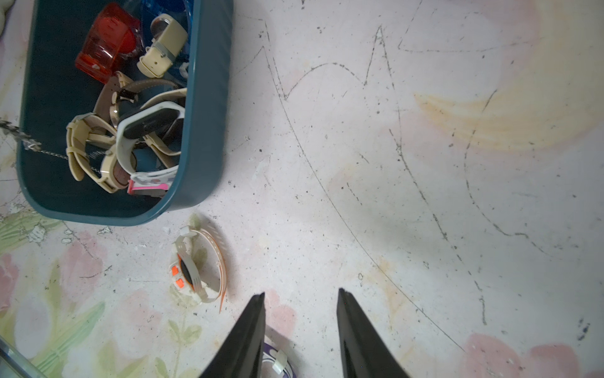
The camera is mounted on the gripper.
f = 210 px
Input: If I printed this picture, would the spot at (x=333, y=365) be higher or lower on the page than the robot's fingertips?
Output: Lower.
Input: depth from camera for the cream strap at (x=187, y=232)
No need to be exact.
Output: Approx. 19 cm.
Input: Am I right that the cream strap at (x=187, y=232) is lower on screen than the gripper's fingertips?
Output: No.
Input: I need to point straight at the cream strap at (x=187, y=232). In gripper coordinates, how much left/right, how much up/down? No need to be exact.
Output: 10 cm to the left, then 3 cm down.
